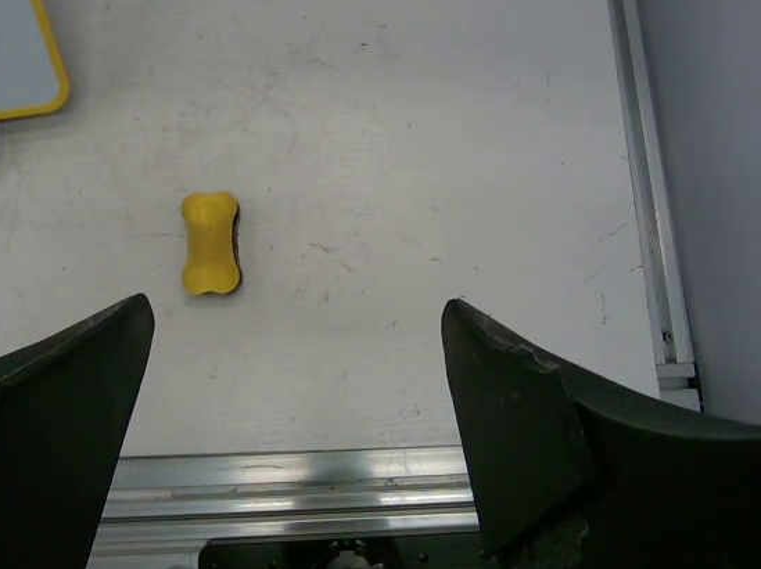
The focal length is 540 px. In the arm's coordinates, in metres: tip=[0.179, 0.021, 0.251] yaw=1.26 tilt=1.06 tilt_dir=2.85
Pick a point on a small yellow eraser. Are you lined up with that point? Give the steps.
Small yellow eraser: at (211, 270)
Spot straight below the gripper: (321, 332)
Gap right in the image ≈ -0.075 m
Gap up in the image ≈ 0.042 m
Image right, in the arm's axes = (cos(yaw), sin(yaw)) = (cos(1.26), sin(1.26)) = (0.306, 0.952)
Image up, in the arm's axes = (-sin(yaw), cos(yaw)) = (-0.952, 0.306)
Move = gap right × image right + gap up × image up = -0.075 × (0.306, 0.952) + 0.042 × (-0.952, 0.306) = (-0.063, -0.059) m
Goal = tip + move = (0.179, 0.021) + (-0.063, -0.059) = (0.116, -0.038) m
Distance to move = √((-0.063)² + (-0.059)²) = 0.086 m
Lined up (within 0.02 m)? 0.086 ≥ 0.02, so no
